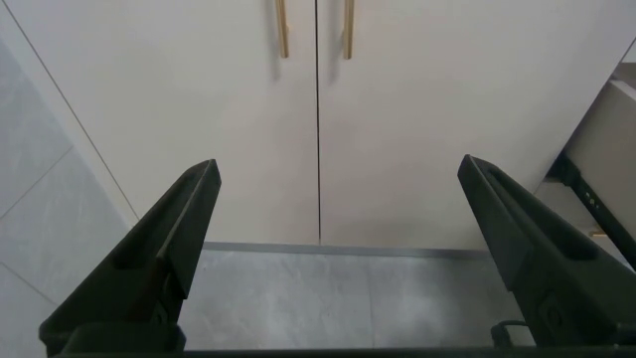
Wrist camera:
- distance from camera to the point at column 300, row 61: 42.8 centimeters
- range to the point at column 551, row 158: 53.4 centimeters
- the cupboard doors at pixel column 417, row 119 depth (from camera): 48.7 centimeters
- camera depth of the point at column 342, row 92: 45.9 centimeters
